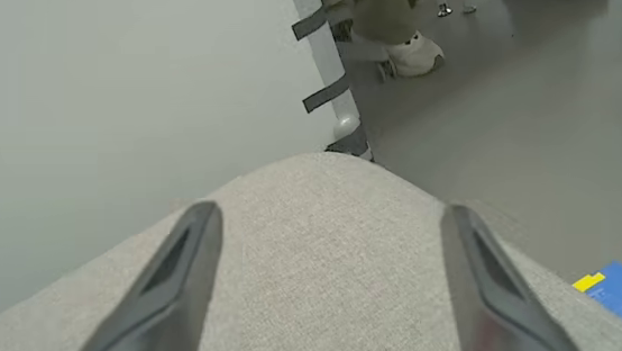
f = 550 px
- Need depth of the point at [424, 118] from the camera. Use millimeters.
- 1510 mm from the camera.
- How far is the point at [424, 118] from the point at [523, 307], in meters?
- The distance is about 1.465 m.
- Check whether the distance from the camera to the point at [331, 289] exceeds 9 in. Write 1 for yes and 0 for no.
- 1
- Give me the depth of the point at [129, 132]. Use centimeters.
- The depth is 63.8 cm.
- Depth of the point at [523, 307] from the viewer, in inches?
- The point at [523, 307] sits about 3.3 in away.
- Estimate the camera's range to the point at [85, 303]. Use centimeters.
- It's roughly 38.7 cm from the lens.
